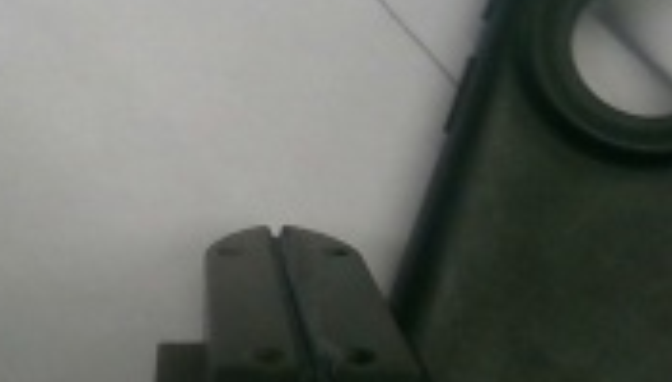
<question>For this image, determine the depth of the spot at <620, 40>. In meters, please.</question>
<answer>About 0.122 m from the camera.</answer>
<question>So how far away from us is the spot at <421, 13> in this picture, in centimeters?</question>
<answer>12.2 cm, roughly.</answer>
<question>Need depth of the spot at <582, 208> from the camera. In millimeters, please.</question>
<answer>Depth: 113 mm.</answer>
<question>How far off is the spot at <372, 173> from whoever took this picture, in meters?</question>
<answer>Somewhere near 0.117 m.</answer>
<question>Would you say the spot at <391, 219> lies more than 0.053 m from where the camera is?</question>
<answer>Yes</answer>
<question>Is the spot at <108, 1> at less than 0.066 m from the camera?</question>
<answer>No</answer>
